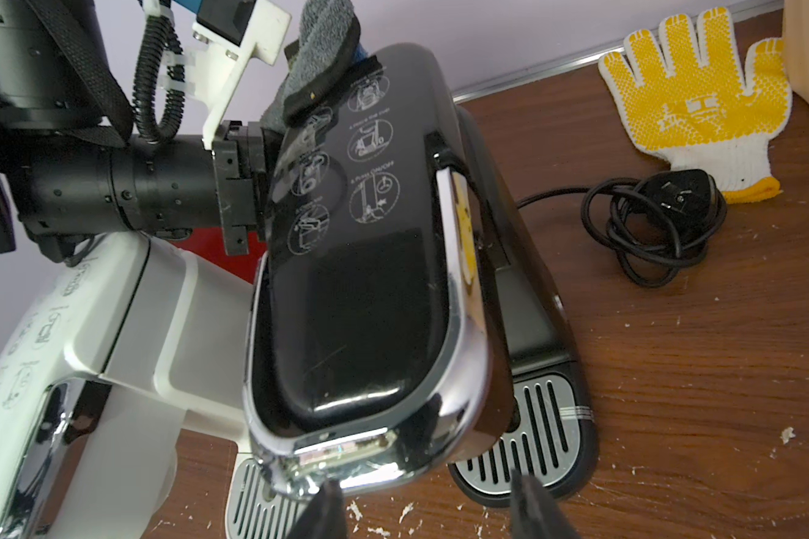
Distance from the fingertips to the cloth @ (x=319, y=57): twenty centimetres.
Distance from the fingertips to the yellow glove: forty-one centimetres.
